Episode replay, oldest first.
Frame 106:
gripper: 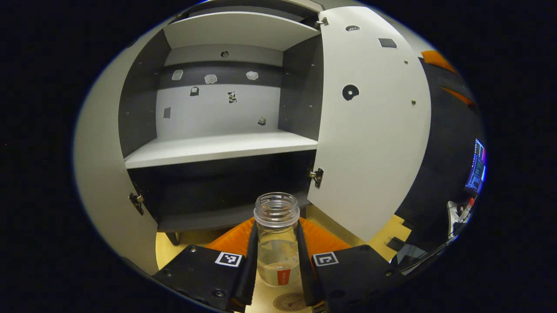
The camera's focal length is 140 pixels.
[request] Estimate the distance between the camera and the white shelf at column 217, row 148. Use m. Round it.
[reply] ~0.26 metres
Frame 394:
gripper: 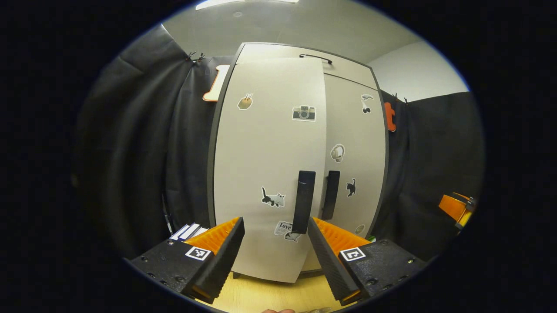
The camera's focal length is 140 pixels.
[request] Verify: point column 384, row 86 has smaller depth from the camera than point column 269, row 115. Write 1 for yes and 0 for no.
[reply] 0
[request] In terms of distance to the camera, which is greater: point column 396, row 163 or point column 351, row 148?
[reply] point column 396, row 163
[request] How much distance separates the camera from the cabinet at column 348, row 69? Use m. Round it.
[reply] ~0.34 metres
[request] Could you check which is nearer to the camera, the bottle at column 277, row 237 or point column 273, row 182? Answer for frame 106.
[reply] the bottle at column 277, row 237
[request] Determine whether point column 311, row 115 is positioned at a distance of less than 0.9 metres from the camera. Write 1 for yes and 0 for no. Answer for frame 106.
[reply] 1
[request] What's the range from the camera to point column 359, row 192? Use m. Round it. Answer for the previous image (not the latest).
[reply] ~0.23 metres
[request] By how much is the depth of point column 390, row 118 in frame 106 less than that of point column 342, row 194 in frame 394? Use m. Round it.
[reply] 0.15 metres
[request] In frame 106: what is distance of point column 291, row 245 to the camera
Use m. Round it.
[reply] ~0.11 metres
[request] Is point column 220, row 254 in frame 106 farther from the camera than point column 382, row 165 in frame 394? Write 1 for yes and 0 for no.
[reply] 0
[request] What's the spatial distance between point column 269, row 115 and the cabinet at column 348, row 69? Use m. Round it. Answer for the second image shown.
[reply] ~0.38 metres
